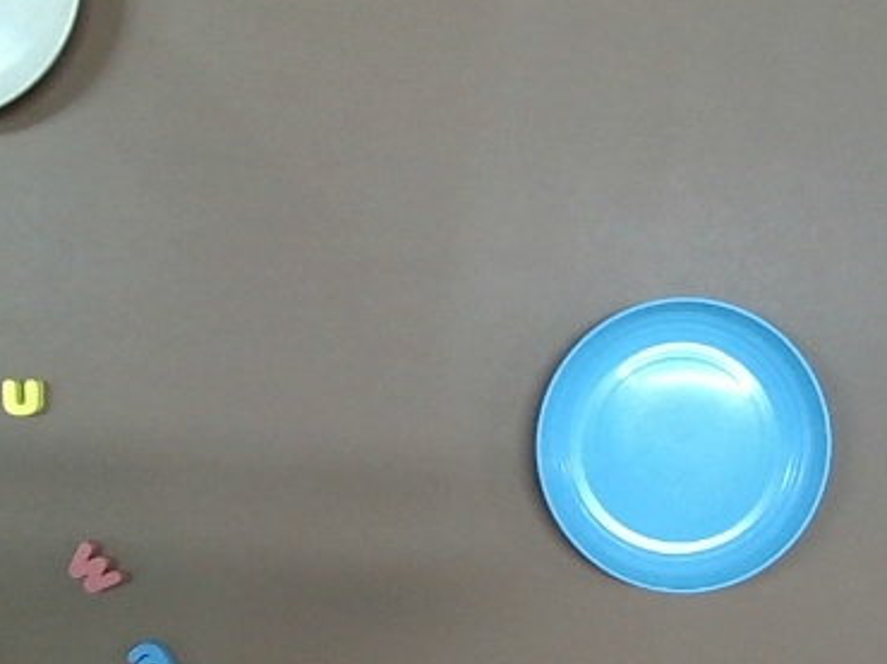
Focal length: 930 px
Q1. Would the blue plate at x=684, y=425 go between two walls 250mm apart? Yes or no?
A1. yes

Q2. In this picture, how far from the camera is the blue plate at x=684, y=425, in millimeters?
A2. I'd say 635mm.

